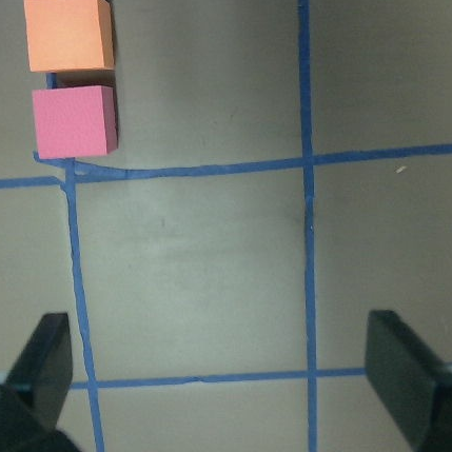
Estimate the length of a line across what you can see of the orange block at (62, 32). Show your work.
Real size ≈ 7.1 cm
Edges: (28, 35), (111, 30)
Apparent size = √((111 − 28)² + (35 − 30)²) = 83 px
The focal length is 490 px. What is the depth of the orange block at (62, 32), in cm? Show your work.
Distance from the camera = focal length × real size / apparent size = 490 × 7.1 / 83 = 41.9 cm
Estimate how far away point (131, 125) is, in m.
0.476
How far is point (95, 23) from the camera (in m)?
0.416
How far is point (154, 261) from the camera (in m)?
0.509
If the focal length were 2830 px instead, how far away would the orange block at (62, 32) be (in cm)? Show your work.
Distance from the camera = focal length × real size / apparent size = 2830 × 7.1 / 83 = 242.1 cm
